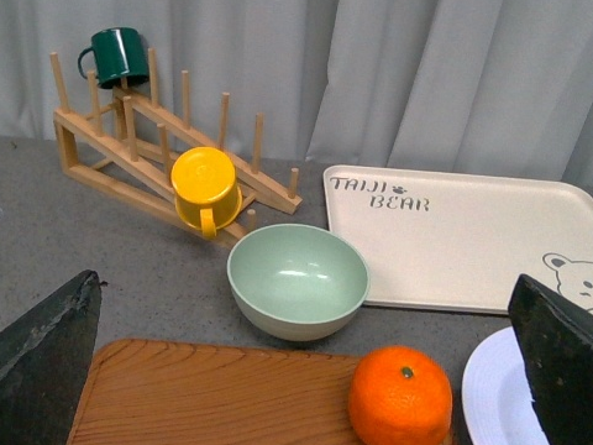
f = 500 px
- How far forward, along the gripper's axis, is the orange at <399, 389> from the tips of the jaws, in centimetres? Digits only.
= 15.3
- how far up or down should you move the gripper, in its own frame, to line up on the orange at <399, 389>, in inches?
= down 8.7
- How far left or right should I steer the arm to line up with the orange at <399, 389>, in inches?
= right 3.6
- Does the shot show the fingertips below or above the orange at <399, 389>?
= above
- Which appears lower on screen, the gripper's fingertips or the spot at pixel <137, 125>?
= the gripper's fingertips
